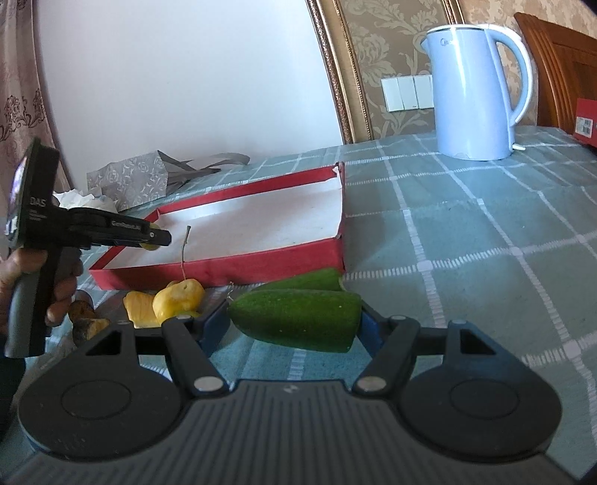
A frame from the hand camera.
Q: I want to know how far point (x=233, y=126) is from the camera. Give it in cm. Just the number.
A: 81.7
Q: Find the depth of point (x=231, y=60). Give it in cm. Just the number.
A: 71.1
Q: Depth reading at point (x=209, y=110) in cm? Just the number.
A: 80.2
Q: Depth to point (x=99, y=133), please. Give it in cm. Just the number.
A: 89.9
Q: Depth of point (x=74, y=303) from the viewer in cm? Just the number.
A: 23.1
